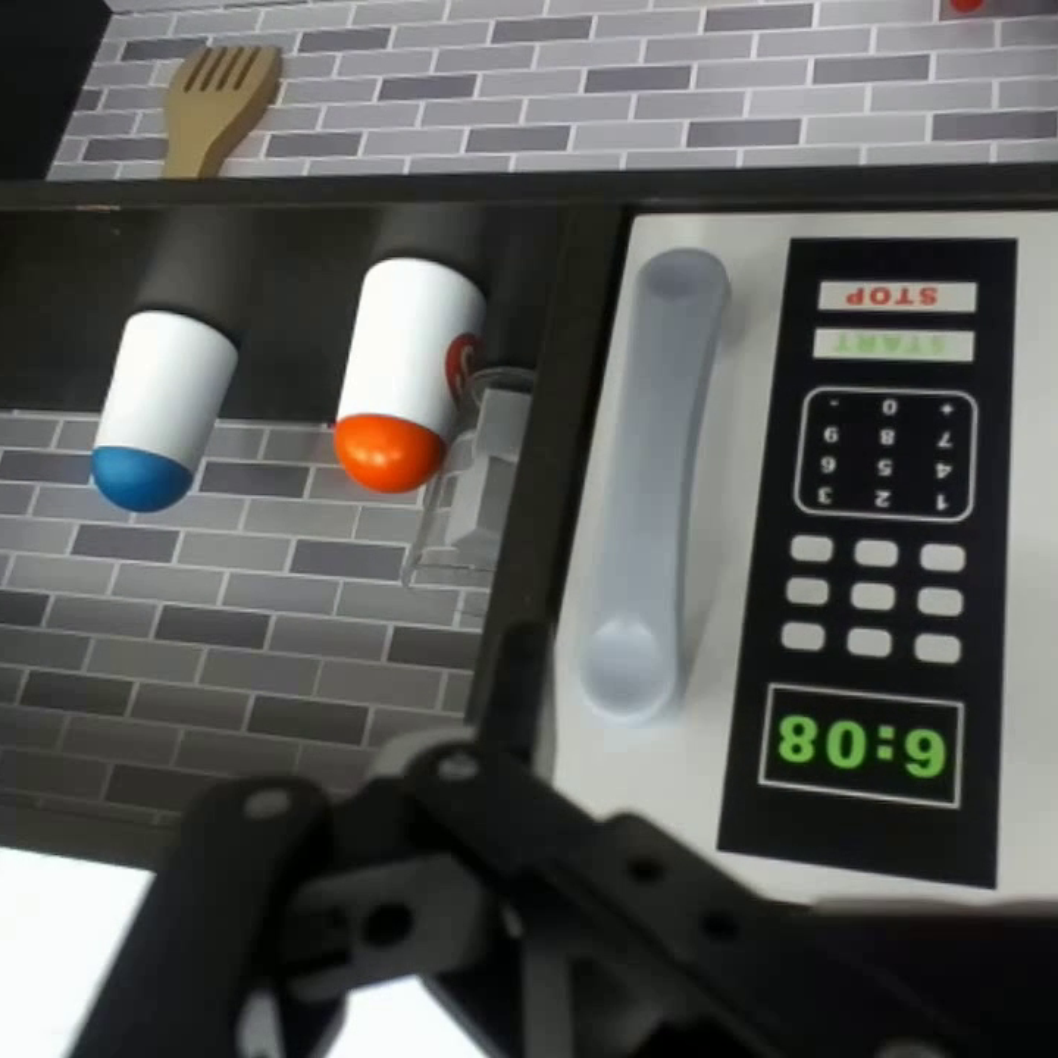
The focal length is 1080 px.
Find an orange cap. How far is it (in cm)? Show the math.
Position in the image: (387, 445)
Edges: (335, 454), (444, 454)
Apparent size = 444 − 335 = 109 px
Actual size ≈ 2.7 cm
Depth = focal length × actual size / apparent size = 1080 × 2.7 / 109 = 26.8 cm
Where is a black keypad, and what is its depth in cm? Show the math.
Position in the image: (889, 438)
Edges: (800, 448), (971, 457)
Apparent size = √((971 − 800)² + (457 − 448)²) = 171 px
Actual size ≈ 3.4 cm
Depth = focal length × actual size / apparent size = 1080 × 3.4 / 171 = 21.5 cm
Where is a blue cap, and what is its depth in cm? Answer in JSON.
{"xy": [144, 482], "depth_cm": 31.6}
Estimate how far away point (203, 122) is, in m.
0.45
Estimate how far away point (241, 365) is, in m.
0.35
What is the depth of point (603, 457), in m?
0.23
